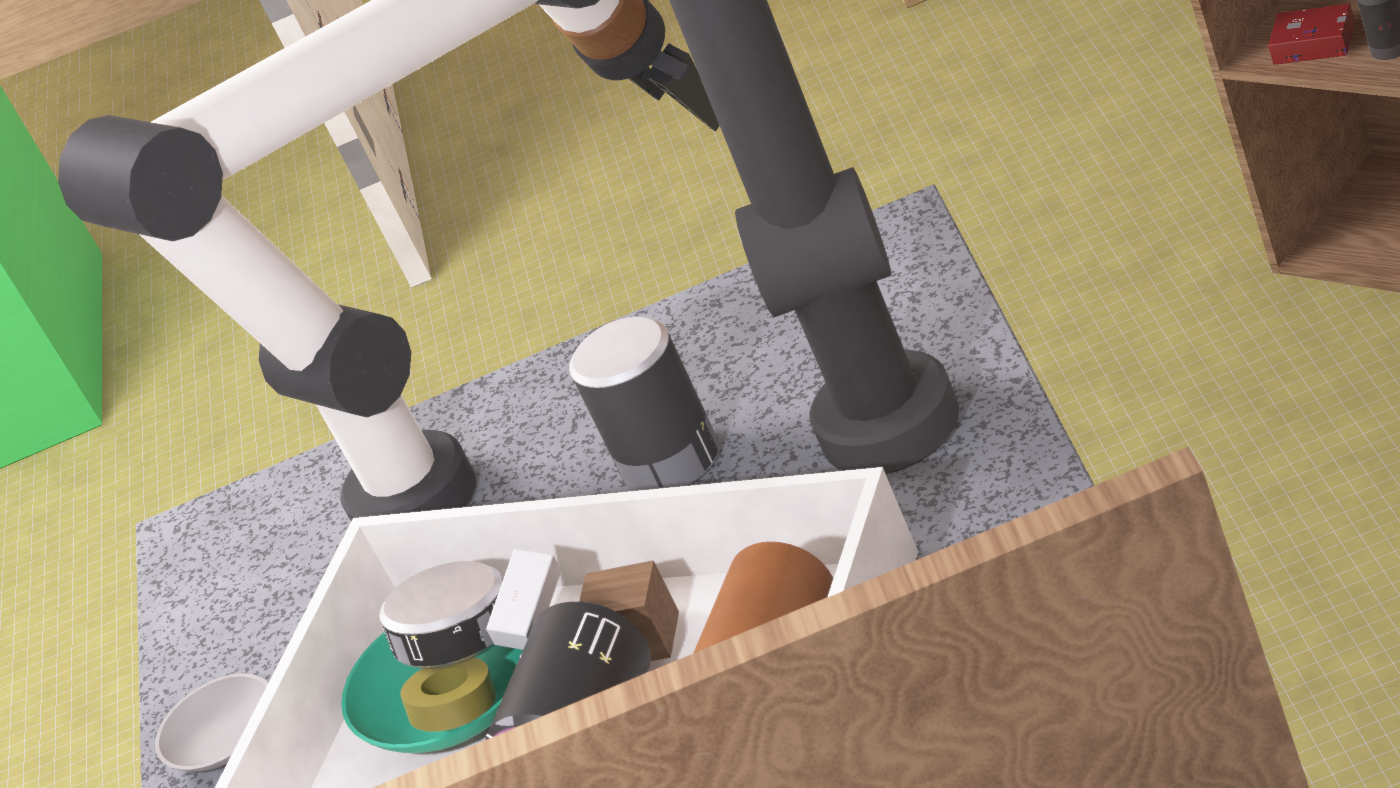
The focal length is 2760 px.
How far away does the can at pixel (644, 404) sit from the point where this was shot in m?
around 1.90 metres
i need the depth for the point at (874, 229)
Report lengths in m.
around 1.81 metres
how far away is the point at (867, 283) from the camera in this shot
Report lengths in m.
around 1.82 metres
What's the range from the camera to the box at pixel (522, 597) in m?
around 1.80 metres
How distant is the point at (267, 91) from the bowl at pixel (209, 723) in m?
around 0.45 metres
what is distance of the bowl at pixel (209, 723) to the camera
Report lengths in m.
around 1.93 metres
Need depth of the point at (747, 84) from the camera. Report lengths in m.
around 1.75 metres
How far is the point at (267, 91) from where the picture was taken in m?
around 1.84 metres
